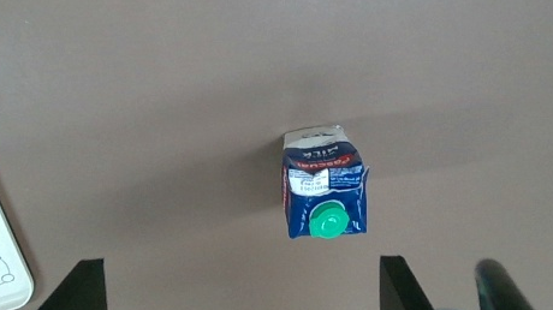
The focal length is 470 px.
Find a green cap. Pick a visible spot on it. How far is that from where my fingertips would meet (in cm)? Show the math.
Where the fingertips would meet: at (242, 264), depth ≈ 16.4 cm
Green cap: at (331, 219), depth ≈ 39.6 cm
Ahead = object depth − fingertip depth = 39.6 − 16.4 = 23.2 cm
Right of the fingertips ≈ 6.0 cm
Down from the fingertips ≈ 4.6 cm
Distance = √(ahead² + right² + down²) = √(23.2² + 6.0² + 4.6²) = 24.4 cm
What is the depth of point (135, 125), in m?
0.601
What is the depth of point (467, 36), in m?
0.563
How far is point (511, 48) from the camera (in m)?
0.564
